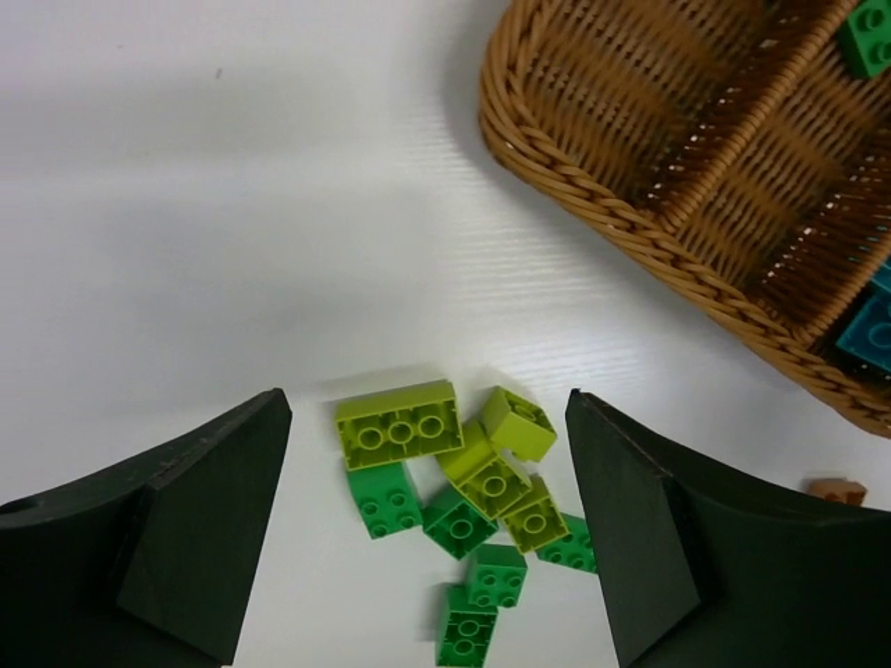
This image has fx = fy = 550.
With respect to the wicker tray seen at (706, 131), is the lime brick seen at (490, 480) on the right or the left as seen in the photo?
left
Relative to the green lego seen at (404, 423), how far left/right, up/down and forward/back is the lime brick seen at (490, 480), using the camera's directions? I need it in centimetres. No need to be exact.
right: 5 / down: 4 / forward: 3
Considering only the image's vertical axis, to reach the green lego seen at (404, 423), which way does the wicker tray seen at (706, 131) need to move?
down
